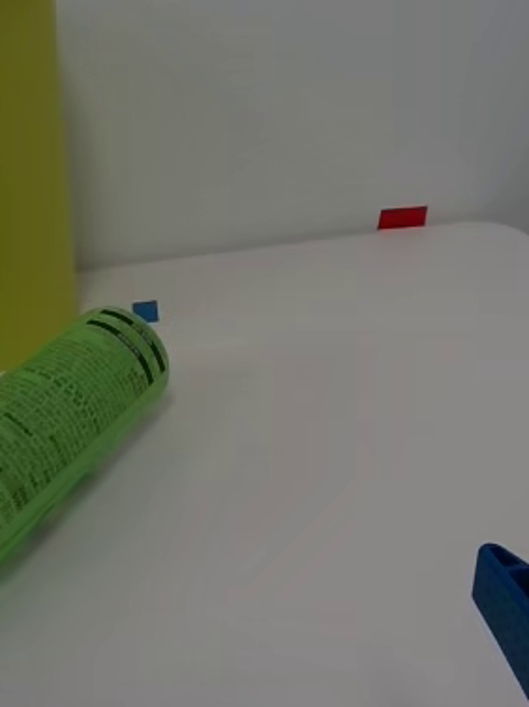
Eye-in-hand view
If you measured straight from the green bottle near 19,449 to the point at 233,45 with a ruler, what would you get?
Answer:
The point at 233,45 lies at a distance from the green bottle near 19,449 of about 39.7 cm.
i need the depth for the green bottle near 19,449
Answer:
The distance between the lens and the green bottle near 19,449 is 30.5 cm.
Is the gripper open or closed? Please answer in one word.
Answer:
Open
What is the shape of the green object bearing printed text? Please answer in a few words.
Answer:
A long cylinder
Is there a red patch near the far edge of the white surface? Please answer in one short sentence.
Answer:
Yes, there is a red patch near the far edge of the white surface.
